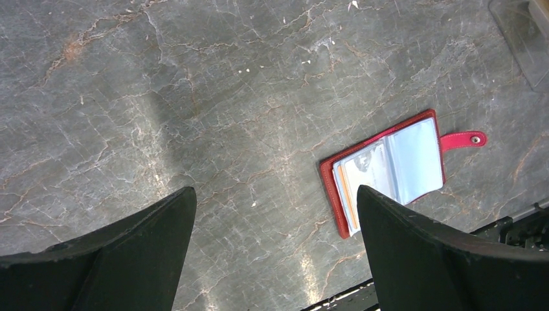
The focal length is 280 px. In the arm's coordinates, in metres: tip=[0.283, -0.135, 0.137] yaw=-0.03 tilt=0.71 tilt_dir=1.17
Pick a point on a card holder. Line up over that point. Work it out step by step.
Card holder: pixel (393, 163)
Spot straight below the gripper: (235, 147)
Error right in the image ≈ 0.181 m
Error up in the image ≈ -0.029 m
Image right, in the arm's axes = (cos(yaw), sin(yaw)) = (cos(-0.03), sin(-0.03)) = (1.000, -0.030)
Image up, in the arm's axes = (-sin(yaw), cos(yaw)) = (0.030, 1.000)
Move = error right * image right + error up * image up = 0.181 * (1.000, -0.030) + (-0.029) * (0.030, 1.000) = (0.180, -0.034) m
New position = tip + move = (0.283, -0.135) + (0.180, -0.034) = (0.463, -0.169) m
Length of the move = sqrt(0.180^2 + (-0.034)^2) = 0.183 m
Lined up already (within 0.02 m)? 0.183 >= 0.02, so no
